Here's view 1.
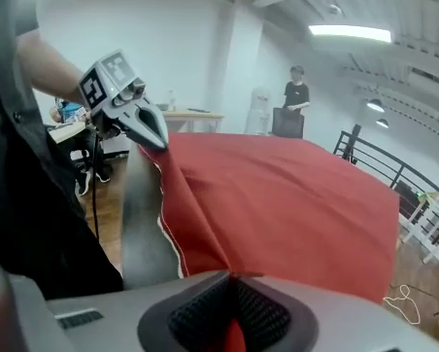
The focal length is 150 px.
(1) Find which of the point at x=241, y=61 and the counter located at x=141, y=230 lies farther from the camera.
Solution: The point at x=241, y=61
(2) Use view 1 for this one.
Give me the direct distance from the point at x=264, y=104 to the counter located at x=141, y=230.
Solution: Roughly 122.3 in
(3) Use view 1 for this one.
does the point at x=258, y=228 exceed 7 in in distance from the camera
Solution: Yes
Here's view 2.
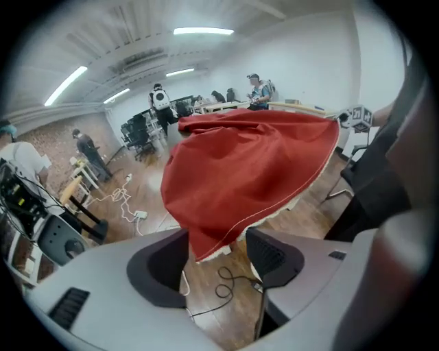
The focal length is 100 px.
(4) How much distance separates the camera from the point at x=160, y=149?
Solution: Roughly 108.4 in
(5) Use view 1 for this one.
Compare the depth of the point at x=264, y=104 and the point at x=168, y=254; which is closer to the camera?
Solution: The point at x=168, y=254
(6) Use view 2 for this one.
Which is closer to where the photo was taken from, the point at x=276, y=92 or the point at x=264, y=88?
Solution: The point at x=264, y=88
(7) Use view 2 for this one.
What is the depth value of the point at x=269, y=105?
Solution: Roughly 60.3 in
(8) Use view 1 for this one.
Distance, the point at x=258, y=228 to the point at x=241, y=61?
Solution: Roughly 108.9 in
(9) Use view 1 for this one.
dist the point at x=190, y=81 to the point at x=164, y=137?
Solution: Roughly 94.8 in
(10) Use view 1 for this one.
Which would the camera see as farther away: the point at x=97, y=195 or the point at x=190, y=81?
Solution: The point at x=190, y=81
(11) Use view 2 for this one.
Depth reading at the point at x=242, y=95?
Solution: Roughly 120.8 in
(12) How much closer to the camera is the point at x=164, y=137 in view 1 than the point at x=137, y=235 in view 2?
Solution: 24.6 in
